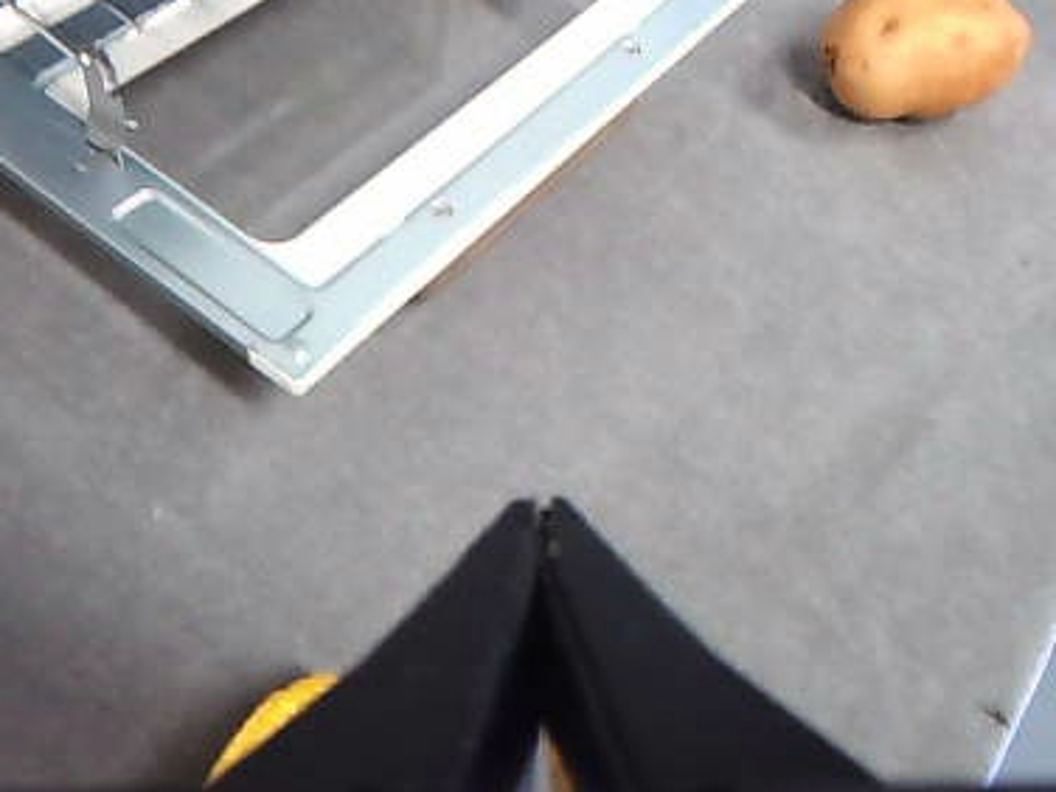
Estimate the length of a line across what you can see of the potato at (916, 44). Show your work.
True size ~ 9.0 cm
Edges: (821, 50), (1028, 38)
Size in the image = sqrt((1028 - 821)**2 + (50 - 38)**2) = 207 px
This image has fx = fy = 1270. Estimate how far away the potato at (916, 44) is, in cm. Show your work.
Distance from the camera = focal length * true size / size in the image = 1270 * 9.0 / 207 = 55.2 cm
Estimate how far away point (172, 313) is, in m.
0.433
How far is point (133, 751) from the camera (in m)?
0.346
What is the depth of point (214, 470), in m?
0.402
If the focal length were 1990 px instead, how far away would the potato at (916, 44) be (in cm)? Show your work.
Distance from the camera = focal length * true size / size in the image = 1990 * 9.0 / 207 = 86.5 cm
